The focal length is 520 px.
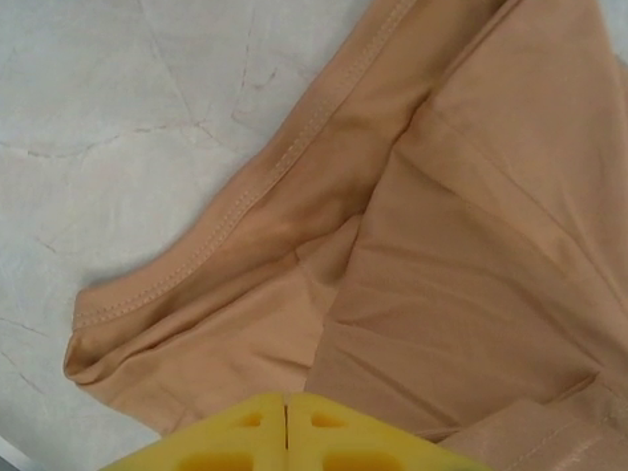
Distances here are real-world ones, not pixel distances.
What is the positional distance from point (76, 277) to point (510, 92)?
181 millimetres

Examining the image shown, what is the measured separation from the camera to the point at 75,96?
191 mm

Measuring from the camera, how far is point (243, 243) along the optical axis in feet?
0.651

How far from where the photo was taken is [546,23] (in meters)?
0.196

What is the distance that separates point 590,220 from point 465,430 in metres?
0.092

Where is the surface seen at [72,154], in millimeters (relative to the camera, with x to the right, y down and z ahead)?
(-92, -31, 193)

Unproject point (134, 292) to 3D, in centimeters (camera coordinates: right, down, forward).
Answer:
(-6.9, 2.2, 19.7)

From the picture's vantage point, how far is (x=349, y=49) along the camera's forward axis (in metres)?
0.192

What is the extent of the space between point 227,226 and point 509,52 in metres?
0.124

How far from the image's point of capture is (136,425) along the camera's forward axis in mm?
206

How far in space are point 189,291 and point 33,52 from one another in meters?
0.108

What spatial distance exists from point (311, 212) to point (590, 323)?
0.113 meters

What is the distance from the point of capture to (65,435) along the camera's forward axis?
205mm

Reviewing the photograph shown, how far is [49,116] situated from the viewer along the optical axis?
191 millimetres

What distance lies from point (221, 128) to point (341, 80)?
0.159 ft

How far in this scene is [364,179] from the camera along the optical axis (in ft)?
0.650

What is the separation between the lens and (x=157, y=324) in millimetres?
197

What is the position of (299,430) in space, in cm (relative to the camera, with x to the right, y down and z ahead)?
(-0.2, 2.8, 7.6)
